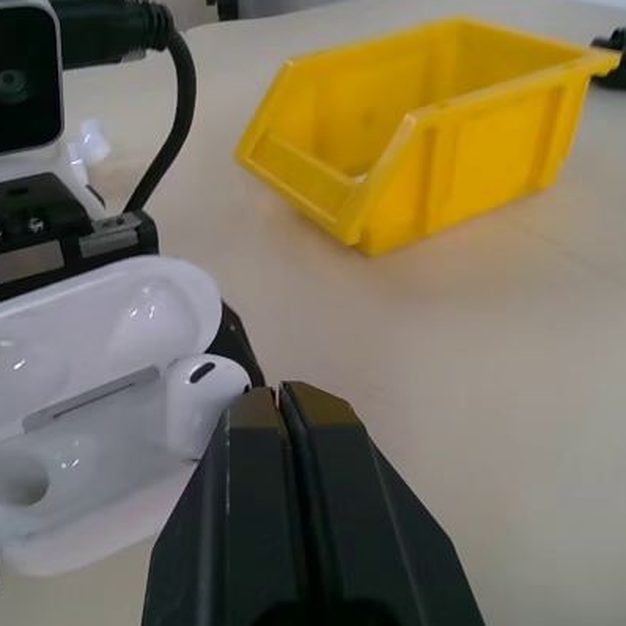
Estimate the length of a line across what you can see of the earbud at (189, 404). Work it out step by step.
True span ≈ 1.8 cm
Endpoints: (167, 438), (222, 357)
Span in the image = sqrt((222 - 167)^2 + (438 - 357)^2) = 98 px
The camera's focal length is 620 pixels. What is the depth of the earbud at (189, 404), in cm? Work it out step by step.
Depth = focal length * true span / span in the image = 620 * 1.8 / 98 = 11.4 cm
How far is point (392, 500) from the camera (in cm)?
6.7
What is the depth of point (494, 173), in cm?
33.8
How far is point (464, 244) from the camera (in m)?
0.338
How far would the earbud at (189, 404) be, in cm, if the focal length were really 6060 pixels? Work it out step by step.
Depth = focal length * true span / span in the image = 6060 * 1.8 / 98 = 111.3 cm
